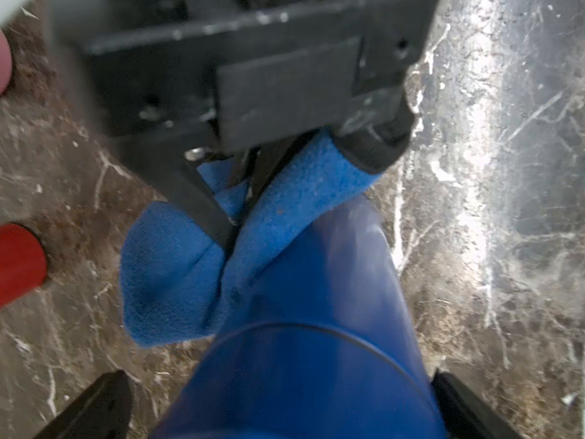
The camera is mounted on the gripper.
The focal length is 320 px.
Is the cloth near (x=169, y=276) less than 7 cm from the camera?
No.
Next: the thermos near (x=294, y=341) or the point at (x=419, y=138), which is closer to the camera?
The thermos near (x=294, y=341).
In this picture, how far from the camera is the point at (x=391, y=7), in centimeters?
~5.4 cm.
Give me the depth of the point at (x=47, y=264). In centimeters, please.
~30.3 cm.
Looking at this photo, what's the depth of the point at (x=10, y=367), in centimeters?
~33.9 cm.
